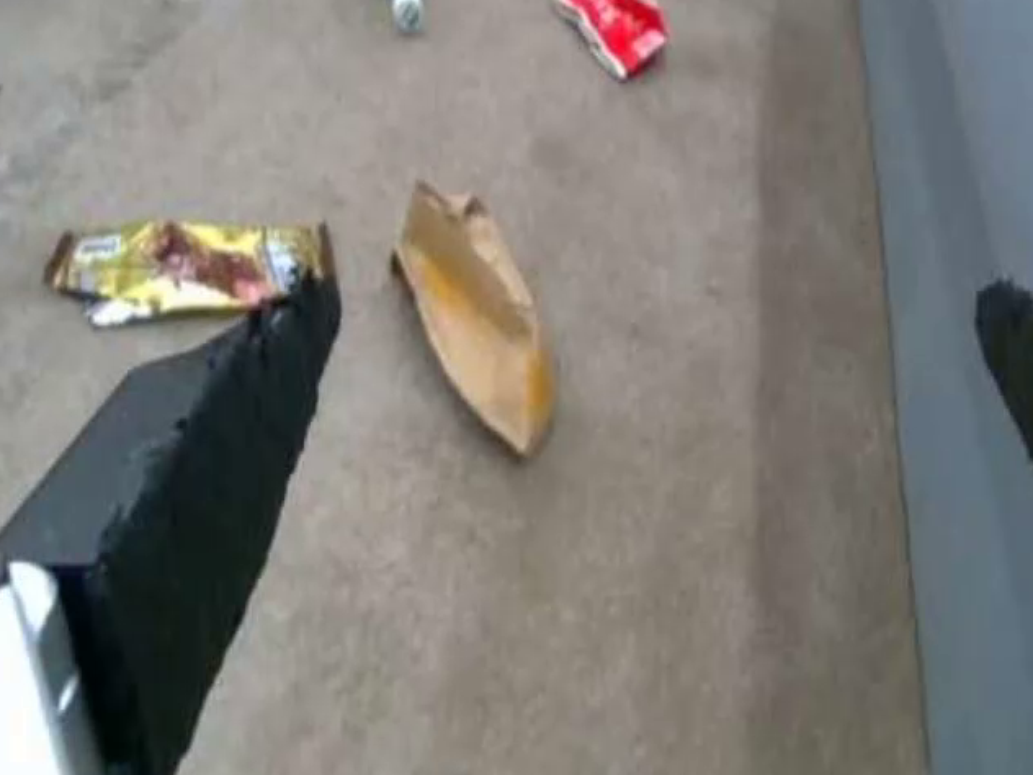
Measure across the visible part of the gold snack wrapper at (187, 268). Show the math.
Physical size ~ 6.5 cm
Edges: (182, 221), (192, 312)
Size in pixels = sqrt((192 - 182)**2 + (312 - 221)**2) = 92 px
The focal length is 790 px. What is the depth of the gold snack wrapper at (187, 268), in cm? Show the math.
Depth = focal length * physical size / size in pixels = 790 * 6.5 / 92 = 55.8 cm
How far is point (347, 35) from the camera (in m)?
0.865
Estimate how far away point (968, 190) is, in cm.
51.2
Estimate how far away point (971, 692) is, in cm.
41.3
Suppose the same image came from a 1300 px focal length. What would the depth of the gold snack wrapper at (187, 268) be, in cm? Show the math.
Depth = focal length * physical size / size in pixels = 1300 * 6.5 / 92 = 91.8 cm
